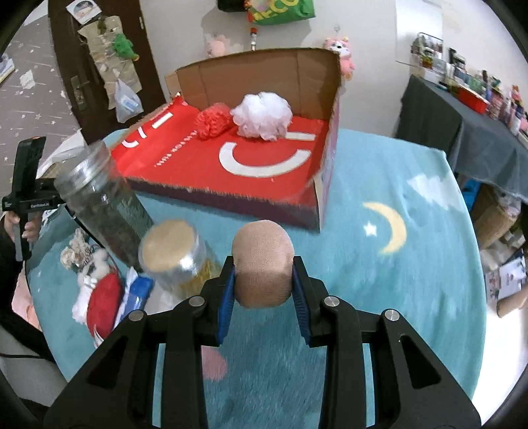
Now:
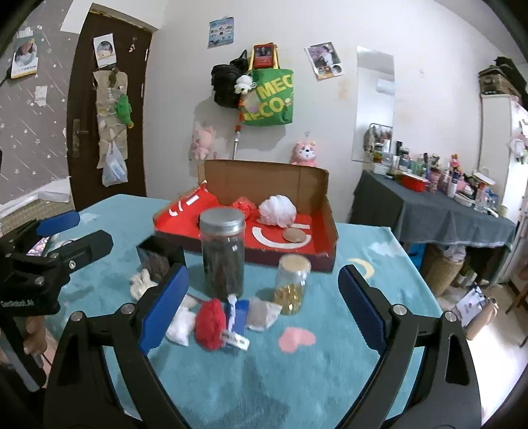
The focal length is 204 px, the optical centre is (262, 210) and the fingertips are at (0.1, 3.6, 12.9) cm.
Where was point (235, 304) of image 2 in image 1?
[131, 285]
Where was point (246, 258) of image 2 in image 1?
[194, 199]
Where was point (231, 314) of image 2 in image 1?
[123, 299]
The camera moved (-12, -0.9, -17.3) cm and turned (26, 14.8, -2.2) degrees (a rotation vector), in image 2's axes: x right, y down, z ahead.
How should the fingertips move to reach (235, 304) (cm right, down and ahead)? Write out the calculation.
Match in image 1: (131, 285)
Lens distortion: too large to triangulate
Estimated depth ≈ 24.8 cm
Right of the camera ≈ -3.6 cm
Down from the camera ≈ 12.4 cm
Offset = (right, down, depth) - fingertips = (-3.6, 12.4, 24.8) - (0.1, 3.6, 12.9) = (-3.7, 8.8, 11.9) cm
Between the fingers? no
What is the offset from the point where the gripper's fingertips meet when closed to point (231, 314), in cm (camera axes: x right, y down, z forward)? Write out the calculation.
Match in image 1: (123, 299)
Lens distortion: too large to triangulate
Estimated depth ≈ 23.2 cm
Right of the camera ≈ -3.9 cm
Down from the camera ≈ 13.1 cm
Offset = (right, down, depth) - fingertips = (-3.9, 13.1, 23.2) - (0.1, 3.6, 12.9) = (-4.0, 9.5, 10.3) cm
Between the fingers? no
